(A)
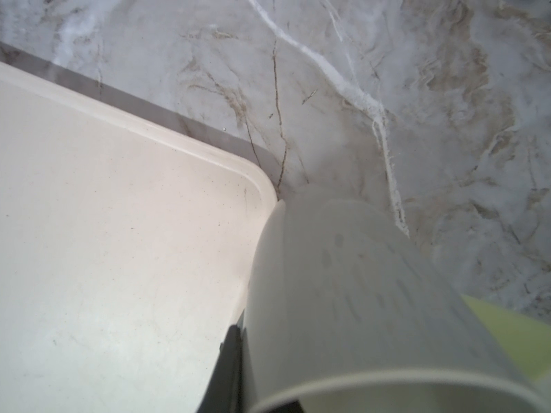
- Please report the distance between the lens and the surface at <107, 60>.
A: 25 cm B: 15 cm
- B
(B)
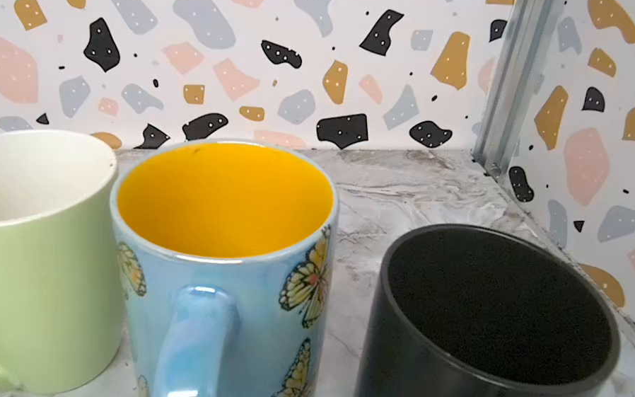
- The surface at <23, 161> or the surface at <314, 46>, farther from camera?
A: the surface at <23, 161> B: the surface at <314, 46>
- B
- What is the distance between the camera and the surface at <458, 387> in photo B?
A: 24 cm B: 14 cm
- B
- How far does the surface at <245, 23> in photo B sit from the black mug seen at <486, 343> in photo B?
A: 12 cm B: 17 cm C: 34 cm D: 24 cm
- C
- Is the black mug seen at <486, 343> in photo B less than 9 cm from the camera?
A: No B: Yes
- A
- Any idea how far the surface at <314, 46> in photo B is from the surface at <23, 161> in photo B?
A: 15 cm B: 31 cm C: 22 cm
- B
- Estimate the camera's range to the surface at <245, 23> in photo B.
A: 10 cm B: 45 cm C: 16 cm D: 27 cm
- B
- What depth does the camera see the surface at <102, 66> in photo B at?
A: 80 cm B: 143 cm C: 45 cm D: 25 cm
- C
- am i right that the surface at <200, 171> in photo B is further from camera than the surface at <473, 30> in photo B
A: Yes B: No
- B
